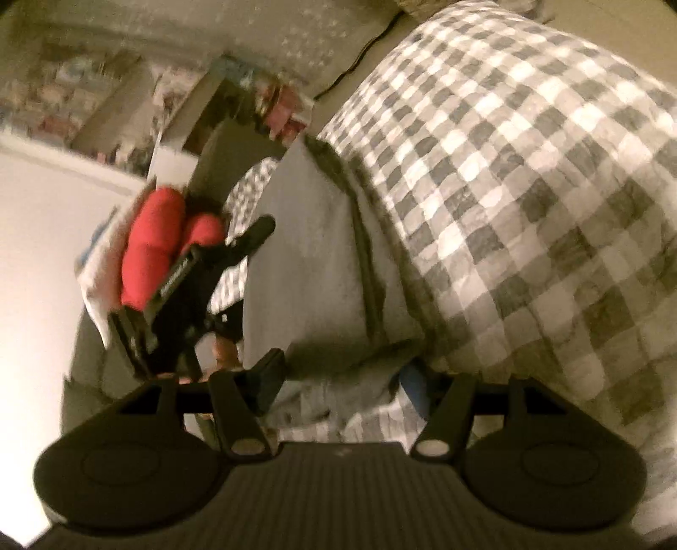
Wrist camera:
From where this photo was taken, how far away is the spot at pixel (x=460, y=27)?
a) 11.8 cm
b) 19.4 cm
b
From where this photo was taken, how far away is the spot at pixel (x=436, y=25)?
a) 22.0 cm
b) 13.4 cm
a
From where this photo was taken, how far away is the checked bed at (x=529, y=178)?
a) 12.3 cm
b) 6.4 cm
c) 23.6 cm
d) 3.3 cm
a
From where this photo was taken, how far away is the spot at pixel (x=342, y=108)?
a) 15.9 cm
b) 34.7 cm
b
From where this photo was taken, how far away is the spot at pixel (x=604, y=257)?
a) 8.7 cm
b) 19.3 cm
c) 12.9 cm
a
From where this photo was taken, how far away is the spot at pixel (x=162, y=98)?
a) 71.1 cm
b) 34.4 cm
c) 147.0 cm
c
